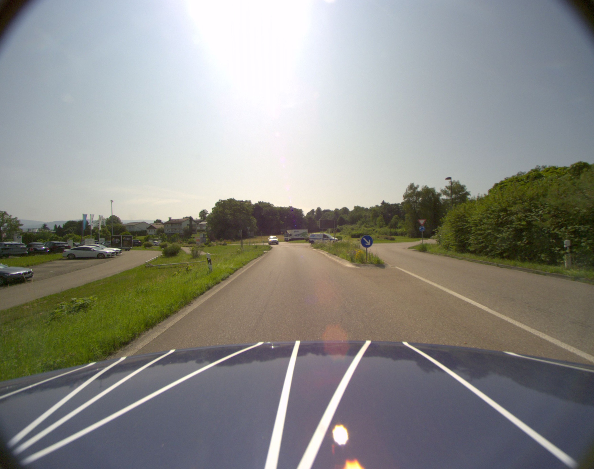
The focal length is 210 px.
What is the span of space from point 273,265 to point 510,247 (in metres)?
11.2

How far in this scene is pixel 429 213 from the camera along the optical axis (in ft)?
219

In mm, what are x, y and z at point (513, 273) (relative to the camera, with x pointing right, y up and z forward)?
(8714, -1488, 8435)

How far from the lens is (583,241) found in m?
7.39

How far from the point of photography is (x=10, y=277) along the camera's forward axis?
13.2 m

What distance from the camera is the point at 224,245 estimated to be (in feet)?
138

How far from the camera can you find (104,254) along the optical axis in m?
24.6

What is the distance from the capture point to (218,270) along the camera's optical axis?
9.17 m

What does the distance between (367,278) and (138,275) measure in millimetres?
16052

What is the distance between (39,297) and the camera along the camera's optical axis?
428 inches

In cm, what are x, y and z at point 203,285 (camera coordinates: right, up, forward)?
(-306, -156, 674)

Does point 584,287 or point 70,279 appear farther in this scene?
point 70,279

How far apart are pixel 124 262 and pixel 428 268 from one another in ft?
90.7

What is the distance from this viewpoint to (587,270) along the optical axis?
6648mm

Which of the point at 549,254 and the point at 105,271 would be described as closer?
the point at 549,254

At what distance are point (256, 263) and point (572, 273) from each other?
13791 millimetres

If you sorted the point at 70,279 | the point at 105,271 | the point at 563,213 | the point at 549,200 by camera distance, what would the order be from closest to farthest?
1. the point at 563,213
2. the point at 549,200
3. the point at 70,279
4. the point at 105,271

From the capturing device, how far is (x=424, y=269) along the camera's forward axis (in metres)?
10.1

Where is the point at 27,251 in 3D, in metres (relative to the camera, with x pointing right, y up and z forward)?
(-27.96, -1.51, 21.57)

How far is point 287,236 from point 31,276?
4993 centimetres

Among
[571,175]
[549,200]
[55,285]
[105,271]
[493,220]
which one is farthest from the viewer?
[105,271]

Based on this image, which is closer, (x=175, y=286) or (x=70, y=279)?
(x=175, y=286)

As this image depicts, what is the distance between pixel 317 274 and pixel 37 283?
18.9m
